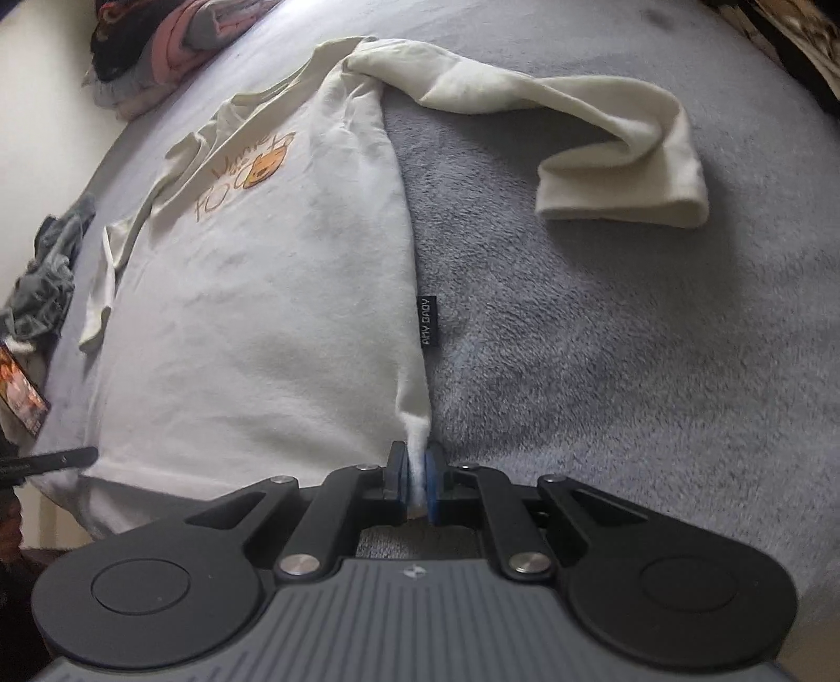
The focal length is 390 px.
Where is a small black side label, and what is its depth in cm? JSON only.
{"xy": [431, 321], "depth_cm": 17.4}
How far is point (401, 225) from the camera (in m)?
0.199
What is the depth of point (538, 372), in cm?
14.8
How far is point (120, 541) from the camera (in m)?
0.050
